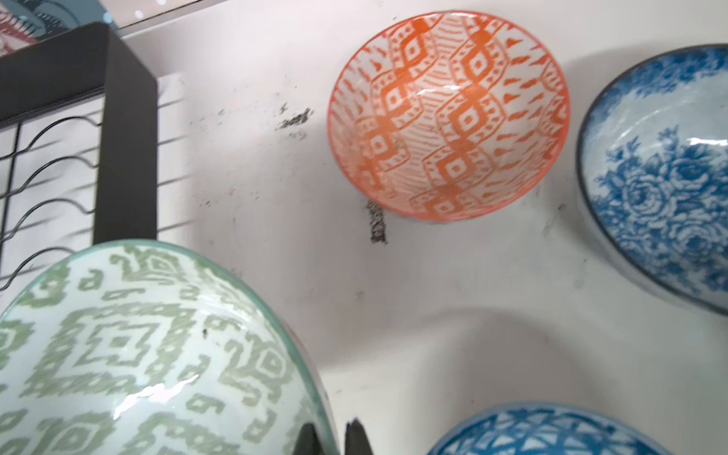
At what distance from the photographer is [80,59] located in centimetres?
25.3

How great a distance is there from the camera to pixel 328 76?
0.919ft

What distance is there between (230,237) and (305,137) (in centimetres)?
8.5

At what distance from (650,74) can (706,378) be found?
13.7 centimetres

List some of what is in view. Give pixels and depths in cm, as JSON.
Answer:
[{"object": "green bowl", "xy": [127, 406], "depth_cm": 12.9}, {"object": "orange-patterned bowl", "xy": [447, 113], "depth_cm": 23.9}, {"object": "floral bowl", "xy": [718, 193], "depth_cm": 20.3}]

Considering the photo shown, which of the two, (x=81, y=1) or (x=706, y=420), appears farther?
(x=81, y=1)

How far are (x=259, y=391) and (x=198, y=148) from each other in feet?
0.67

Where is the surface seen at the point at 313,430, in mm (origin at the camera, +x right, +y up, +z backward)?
(-12, -45, -86)

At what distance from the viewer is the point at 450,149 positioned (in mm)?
235

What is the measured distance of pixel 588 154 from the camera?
18.9 centimetres

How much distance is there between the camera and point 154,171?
0.24 m

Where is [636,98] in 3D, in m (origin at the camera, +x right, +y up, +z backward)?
(0.132, 0.059, -0.193)

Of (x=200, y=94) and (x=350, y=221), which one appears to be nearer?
(x=350, y=221)

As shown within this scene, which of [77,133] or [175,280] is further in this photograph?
[77,133]

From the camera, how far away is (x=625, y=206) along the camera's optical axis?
0.683 ft

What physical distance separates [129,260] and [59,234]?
19.8 cm

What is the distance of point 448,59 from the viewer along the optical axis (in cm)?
22.7

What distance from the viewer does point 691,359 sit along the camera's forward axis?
191 mm
